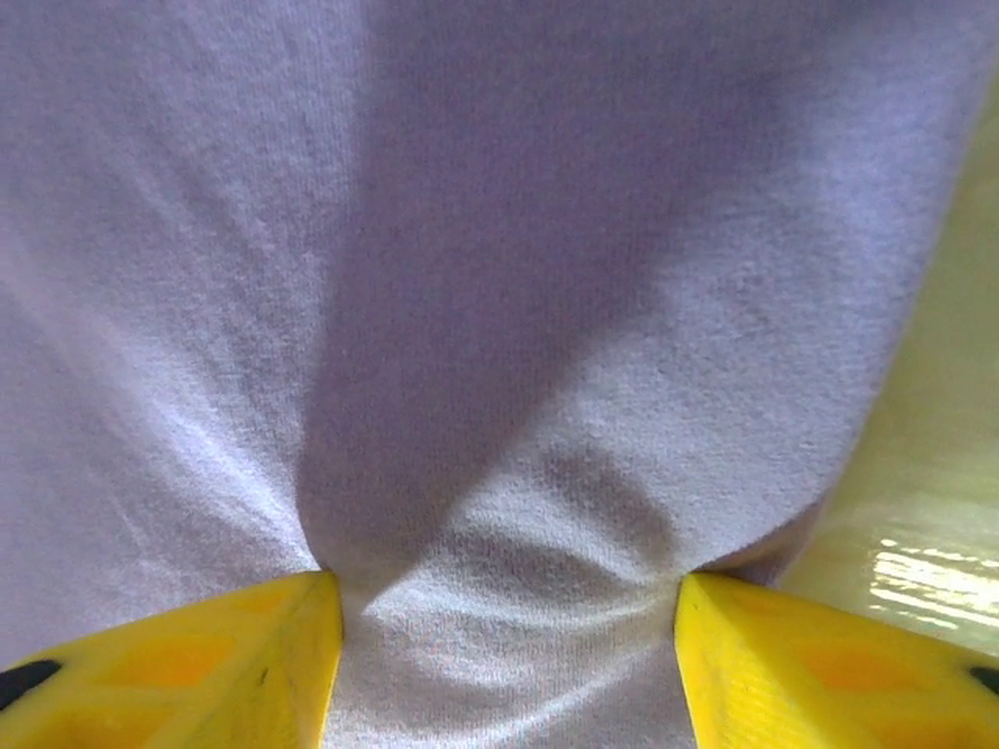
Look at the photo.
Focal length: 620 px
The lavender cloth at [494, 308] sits 4.0 centimetres from the gripper's fingertips.
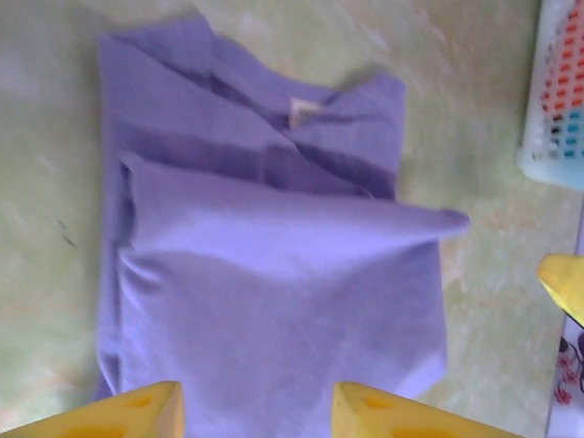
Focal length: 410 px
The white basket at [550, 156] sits 39.3 centimetres from the gripper's fingertips.
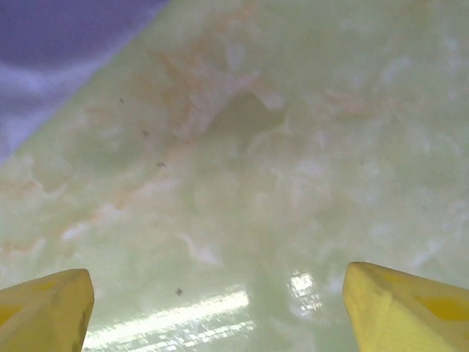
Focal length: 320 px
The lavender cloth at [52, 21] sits 11.8 centimetres from the gripper's fingertips.
